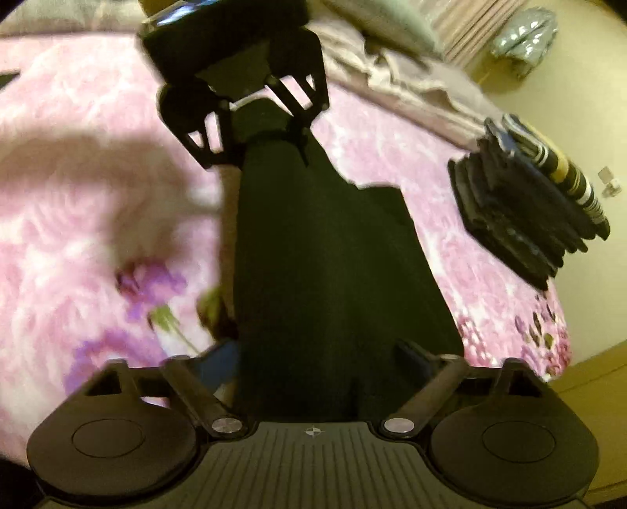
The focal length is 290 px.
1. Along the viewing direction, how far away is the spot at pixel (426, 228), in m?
The spot at pixel (426, 228) has a depth from the camera of 0.348 meters.
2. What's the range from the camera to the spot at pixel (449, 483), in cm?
The camera is separated from the spot at pixel (449, 483) by 4.0 centimeters.
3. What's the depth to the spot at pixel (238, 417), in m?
Seen from the camera, the spot at pixel (238, 417) lies at a depth of 0.063 meters.
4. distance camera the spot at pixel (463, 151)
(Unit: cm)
The spot at pixel (463, 151) lies at roughly 65.6 centimeters from the camera.
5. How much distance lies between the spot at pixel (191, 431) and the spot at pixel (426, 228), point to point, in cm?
Going straight from the spot at pixel (191, 431) to the spot at pixel (426, 228) covers 35.6 centimeters.
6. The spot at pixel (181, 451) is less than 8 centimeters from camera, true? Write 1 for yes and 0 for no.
1
